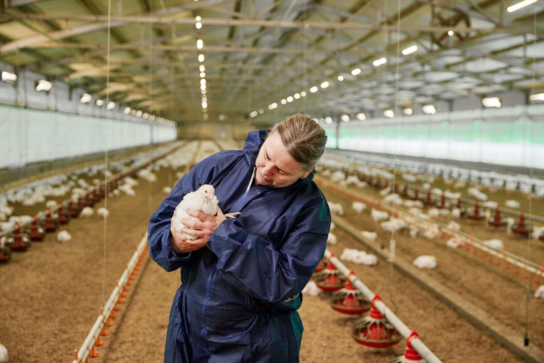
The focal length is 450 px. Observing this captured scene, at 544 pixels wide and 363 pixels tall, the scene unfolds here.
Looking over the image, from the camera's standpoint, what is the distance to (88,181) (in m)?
7.66

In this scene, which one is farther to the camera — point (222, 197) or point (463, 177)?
point (463, 177)

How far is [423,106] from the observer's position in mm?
9648

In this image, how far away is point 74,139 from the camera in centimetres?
550

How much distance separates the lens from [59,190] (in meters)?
6.52

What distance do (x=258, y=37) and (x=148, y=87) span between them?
3.10m

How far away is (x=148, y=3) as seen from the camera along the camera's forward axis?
7977mm

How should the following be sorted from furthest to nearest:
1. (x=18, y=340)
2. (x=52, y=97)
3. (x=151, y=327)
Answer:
(x=52, y=97) → (x=151, y=327) → (x=18, y=340)

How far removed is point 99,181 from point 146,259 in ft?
10.1

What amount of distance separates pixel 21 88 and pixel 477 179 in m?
9.83

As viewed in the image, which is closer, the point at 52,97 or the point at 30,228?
the point at 52,97

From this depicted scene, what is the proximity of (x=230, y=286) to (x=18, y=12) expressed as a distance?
10.5 feet

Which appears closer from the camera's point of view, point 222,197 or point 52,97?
point 222,197

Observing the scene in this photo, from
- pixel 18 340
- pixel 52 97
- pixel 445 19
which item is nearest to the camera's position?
pixel 18 340

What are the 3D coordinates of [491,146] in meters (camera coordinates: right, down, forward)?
(4.13, -0.65, 8.45)

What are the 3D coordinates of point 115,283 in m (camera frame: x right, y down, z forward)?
(-1.58, 1.03, 4.52)

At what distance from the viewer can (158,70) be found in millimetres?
13680

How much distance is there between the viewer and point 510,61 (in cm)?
624

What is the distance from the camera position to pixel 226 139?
7.52 m

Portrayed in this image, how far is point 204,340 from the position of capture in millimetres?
1339

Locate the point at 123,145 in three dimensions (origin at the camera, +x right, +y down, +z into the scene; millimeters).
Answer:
(-3180, -770, 9586)

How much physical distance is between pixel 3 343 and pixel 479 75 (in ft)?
29.3

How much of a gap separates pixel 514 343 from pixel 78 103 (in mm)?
4878
